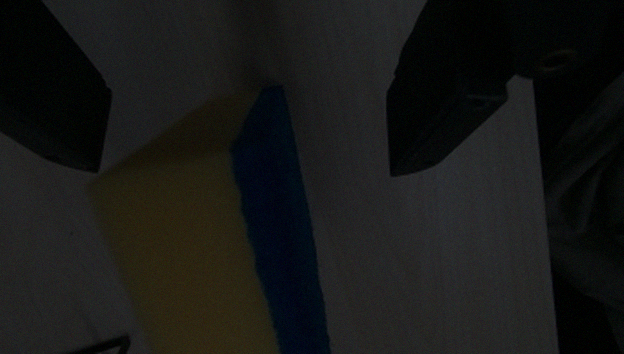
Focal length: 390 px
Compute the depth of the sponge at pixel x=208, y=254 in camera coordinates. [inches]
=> The sponge at pixel x=208, y=254 sits about 2.7 inches away.
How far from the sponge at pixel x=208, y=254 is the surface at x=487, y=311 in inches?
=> The distance is about 7.5 inches.
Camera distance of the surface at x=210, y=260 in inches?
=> About 2.7 inches.
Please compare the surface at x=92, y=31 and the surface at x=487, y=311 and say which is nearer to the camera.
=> The surface at x=92, y=31.
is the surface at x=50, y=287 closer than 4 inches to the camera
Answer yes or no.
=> No.
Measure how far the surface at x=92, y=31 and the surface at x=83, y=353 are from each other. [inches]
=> Just about 6.4 inches.
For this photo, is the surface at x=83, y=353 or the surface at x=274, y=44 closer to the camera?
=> The surface at x=274, y=44, I think.
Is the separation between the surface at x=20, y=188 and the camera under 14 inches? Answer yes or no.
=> Yes.
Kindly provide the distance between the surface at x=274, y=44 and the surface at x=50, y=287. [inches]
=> Best guess: 6.4 inches.
